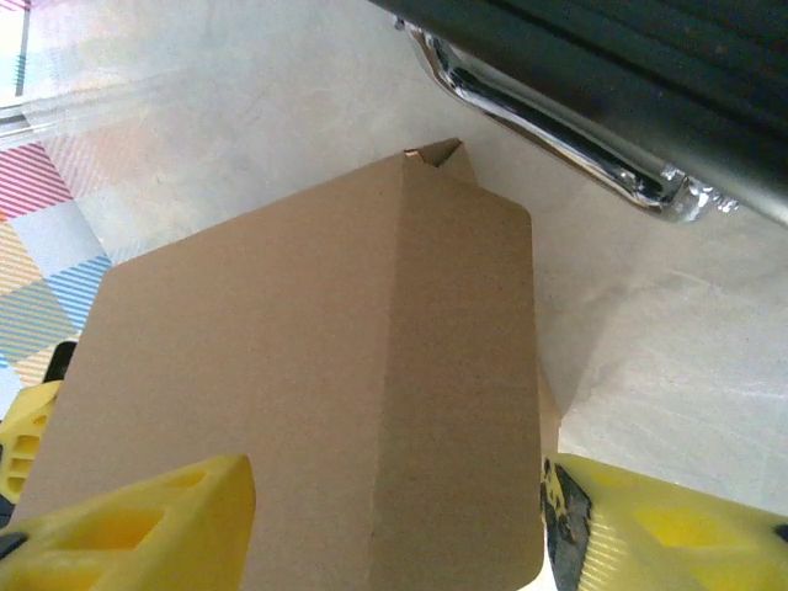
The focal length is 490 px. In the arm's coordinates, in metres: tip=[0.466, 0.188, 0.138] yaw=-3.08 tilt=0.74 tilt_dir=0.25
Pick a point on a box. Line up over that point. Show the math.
Box: pixel (406, 369)
Where the gripper would land: (627, 249)
Offset right in the picture ≈ -0.025 m
Offset up in the picture ≈ -0.009 m
Picture right, in the arm's axes = (cos(yaw), sin(yaw)) = (cos(-3.08), sin(-3.08)) = (-0.998, -0.062)
Picture up, in the arm's axes = (-sin(yaw), cos(yaw)) = (0.062, -0.998)
Move = offset right × picture right + offset up × picture up = -0.025 × (-0.998, -0.062) + (-0.009) × (0.062, -0.998) = (0.024, 0.011) m
New position = tip + move = (0.466, 0.188) + (0.024, 0.011) = (0.490, 0.199) m
Length of the move = √(0.024² + 0.011²) = 0.026 m
Lined up before moving (within 0.02 m)? 0.026 ≥ 0.02, so no
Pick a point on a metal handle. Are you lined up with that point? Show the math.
Metal handle: pixel (542, 123)
Where the gripper would land: (627, 249)
Offset right in the picture ≈ -0.034 m
Offset up in the picture ≈ 0.039 m
Picture right, in the arm's axes = (cos(yaw), sin(yaw)) = (cos(-3.08), sin(-3.08)) = (-0.998, -0.062)
Picture up, in the arm's axes = (-sin(yaw), cos(yaw)) = (0.062, -0.998)
Move = offset right × picture right + offset up × picture up = -0.034 × (-0.998, -0.062) + 0.039 × (0.062, -0.998) = (0.036, -0.037) m
New position = tip + move = (0.466, 0.188) + (0.036, -0.037) = (0.502, 0.151) m
Length of the move = √(0.036² + (-0.037)²) = 0.052 m
Lined up (within 0.02 m)? 0.052 ≥ 0.02, so no
